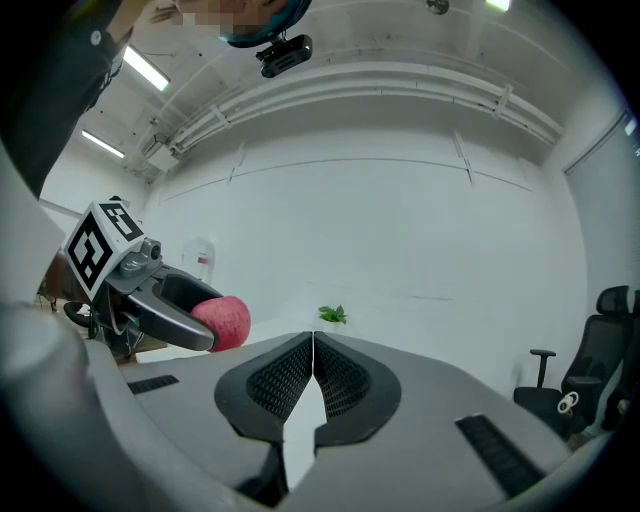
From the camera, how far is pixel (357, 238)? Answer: 1.04 m
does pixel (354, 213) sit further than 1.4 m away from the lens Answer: no
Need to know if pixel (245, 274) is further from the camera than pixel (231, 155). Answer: no
